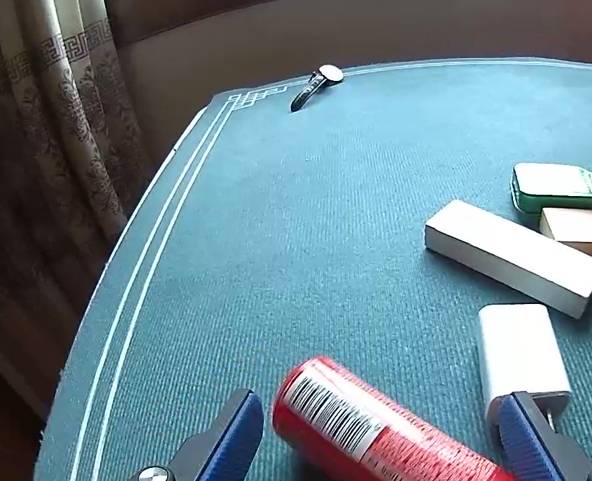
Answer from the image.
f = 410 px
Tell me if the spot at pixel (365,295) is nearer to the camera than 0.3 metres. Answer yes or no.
yes
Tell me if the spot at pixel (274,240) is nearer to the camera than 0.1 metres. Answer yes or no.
no
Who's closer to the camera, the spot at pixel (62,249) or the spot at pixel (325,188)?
the spot at pixel (325,188)
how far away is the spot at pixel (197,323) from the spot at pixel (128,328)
about 0.05 metres
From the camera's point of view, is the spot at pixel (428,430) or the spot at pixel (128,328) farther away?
the spot at pixel (128,328)
